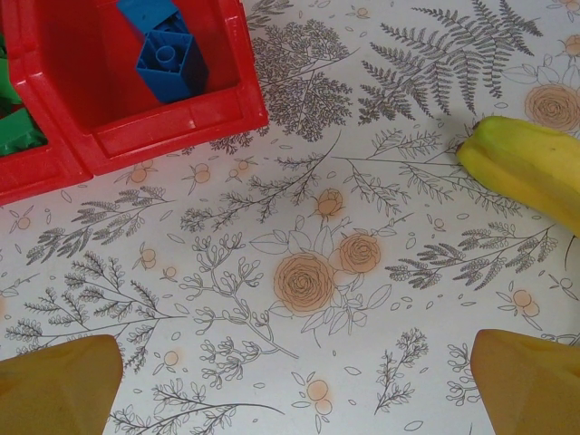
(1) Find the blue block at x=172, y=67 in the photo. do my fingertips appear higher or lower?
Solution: Lower.
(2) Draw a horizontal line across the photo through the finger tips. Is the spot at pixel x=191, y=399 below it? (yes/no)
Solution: Yes.
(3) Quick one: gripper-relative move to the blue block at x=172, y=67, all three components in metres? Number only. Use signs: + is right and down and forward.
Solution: (-0.079, -0.063, 0.184)
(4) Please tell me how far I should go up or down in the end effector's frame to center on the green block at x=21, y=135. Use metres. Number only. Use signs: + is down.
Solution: -0.022
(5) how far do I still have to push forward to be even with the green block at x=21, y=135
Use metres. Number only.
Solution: 0.168
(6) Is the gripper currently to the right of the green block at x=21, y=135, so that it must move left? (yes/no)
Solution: Yes.
